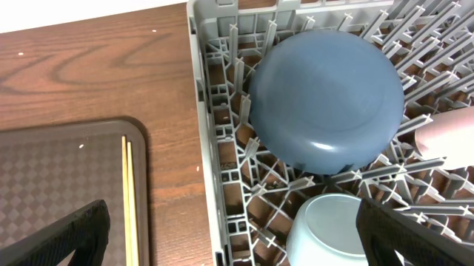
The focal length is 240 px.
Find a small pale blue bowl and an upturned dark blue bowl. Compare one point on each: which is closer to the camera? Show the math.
Small pale blue bowl: at (326, 230), depth ≈ 23.4 cm
Upturned dark blue bowl: at (326, 100), depth ≈ 27.8 cm
Depths: 23.4 < 27.8
Closer to the camera: small pale blue bowl
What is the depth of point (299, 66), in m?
0.292
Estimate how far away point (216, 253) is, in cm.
23.0
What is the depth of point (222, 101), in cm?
37.5
